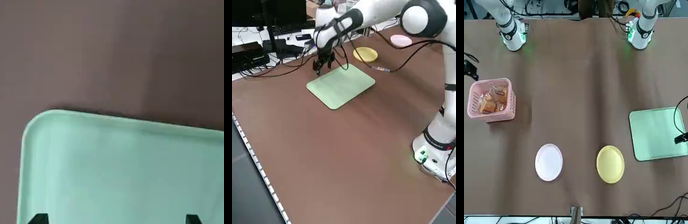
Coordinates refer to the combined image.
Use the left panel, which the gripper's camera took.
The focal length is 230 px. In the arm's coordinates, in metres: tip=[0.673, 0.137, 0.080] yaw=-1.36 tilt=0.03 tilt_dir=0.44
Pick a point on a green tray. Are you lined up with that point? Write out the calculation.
Green tray: pixel (177, 187)
Spot straight below the gripper: (124, 185)
Gap right in the image ≈ 0.053 m
Gap up in the image ≈ -0.002 m
Image right, in the arm's axes = (cos(yaw), sin(yaw)) = (cos(-1.36), sin(-1.36)) = (0.209, -0.978)
Image up, in the arm's axes = (-sin(yaw), cos(yaw)) = (0.978, 0.209)
Move = gap right * image right + gap up * image up = 0.053 * (0.209, -0.978) + (-0.002) * (0.978, 0.209) = (0.009, -0.052) m
Target = tip + move = (0.673, 0.137) + (0.009, -0.052) = (0.682, 0.085) m
Distance to move = sqrt(0.009^2 + (-0.052)^2) = 0.053 m
Lined up (within 0.02 m)? 0.053 >= 0.02, so no
